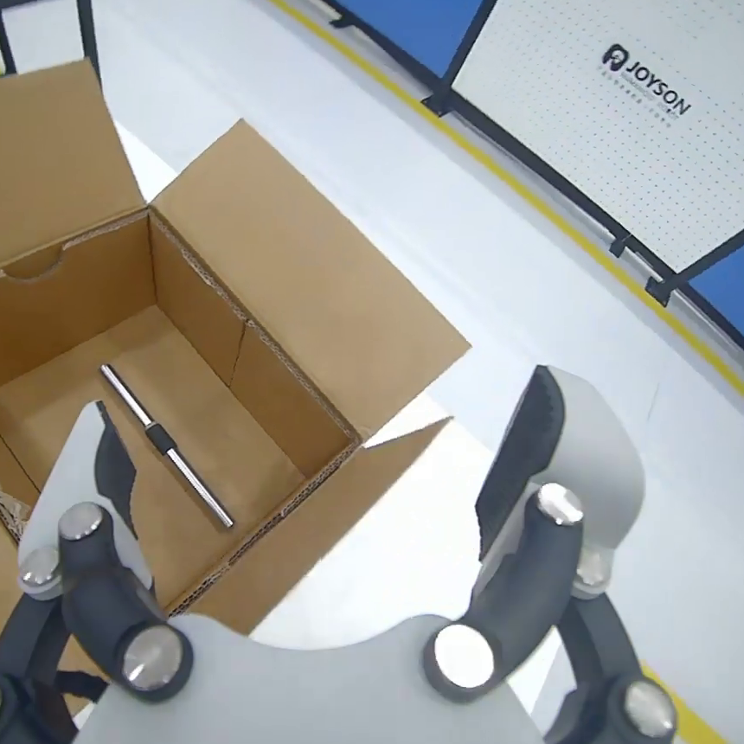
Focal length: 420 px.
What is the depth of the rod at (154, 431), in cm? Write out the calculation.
Actual size: about 22.7 cm
Edges: (100, 366), (233, 525)
Size in the image = sqrt((233 - 100)^2 + (525 - 366)^2) = 207 px
Depth = focal length * actual size / size in the image = 420 * 22.7 / 207 = 46.1 cm
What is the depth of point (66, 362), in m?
0.459
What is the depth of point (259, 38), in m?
2.054
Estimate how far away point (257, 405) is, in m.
0.465
